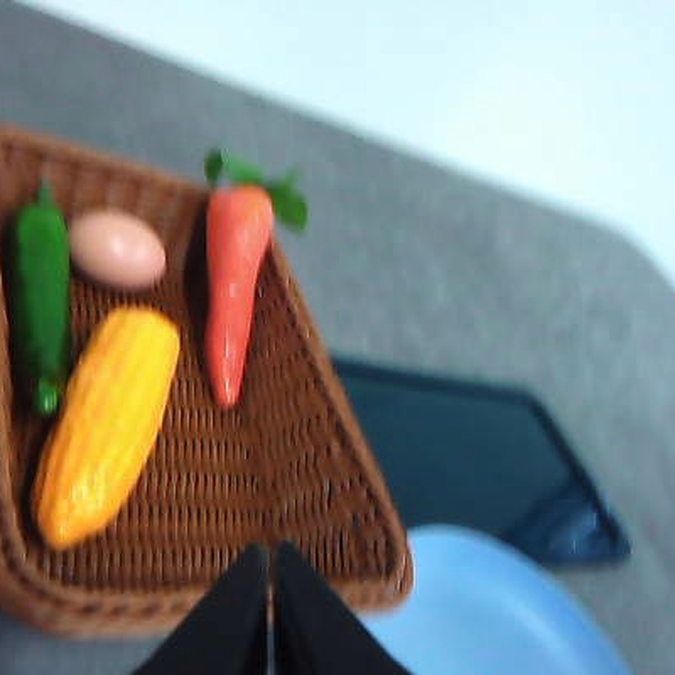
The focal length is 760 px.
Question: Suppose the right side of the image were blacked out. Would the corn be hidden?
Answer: no

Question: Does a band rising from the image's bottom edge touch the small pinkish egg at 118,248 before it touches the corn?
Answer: no

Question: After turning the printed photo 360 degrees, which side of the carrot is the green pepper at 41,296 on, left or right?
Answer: left

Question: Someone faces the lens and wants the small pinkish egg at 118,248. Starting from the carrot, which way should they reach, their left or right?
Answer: right

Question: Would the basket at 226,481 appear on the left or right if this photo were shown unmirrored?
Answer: left

